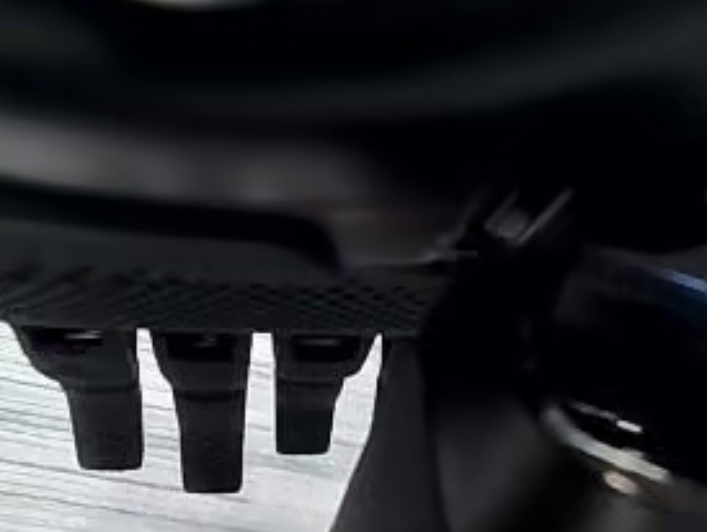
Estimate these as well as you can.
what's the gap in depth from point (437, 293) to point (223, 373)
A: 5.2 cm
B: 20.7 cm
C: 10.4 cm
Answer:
A
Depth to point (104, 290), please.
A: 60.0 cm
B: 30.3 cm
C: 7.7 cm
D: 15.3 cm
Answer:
C
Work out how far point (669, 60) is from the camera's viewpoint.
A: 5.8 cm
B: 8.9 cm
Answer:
A
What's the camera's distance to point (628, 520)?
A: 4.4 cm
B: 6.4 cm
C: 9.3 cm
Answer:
B
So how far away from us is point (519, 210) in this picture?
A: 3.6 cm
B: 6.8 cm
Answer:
B
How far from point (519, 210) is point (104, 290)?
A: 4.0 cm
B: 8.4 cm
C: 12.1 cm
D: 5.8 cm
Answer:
A
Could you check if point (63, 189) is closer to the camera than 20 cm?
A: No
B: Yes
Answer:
B
